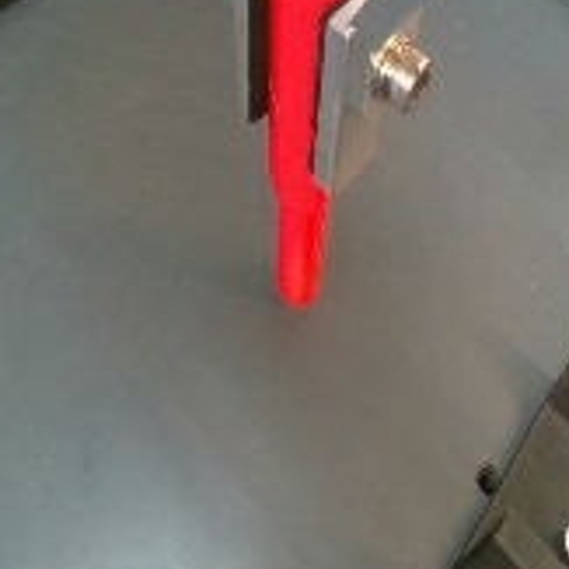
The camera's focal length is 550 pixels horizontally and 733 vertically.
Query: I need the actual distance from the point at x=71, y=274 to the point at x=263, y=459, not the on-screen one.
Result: 8.9 cm
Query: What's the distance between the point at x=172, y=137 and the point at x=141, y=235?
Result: 4.0 cm
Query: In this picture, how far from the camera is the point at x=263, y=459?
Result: 17.6 cm
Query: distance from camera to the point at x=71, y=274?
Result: 20.2 cm
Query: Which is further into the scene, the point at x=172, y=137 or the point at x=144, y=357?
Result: the point at x=172, y=137
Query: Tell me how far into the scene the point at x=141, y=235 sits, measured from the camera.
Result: 21.0 cm
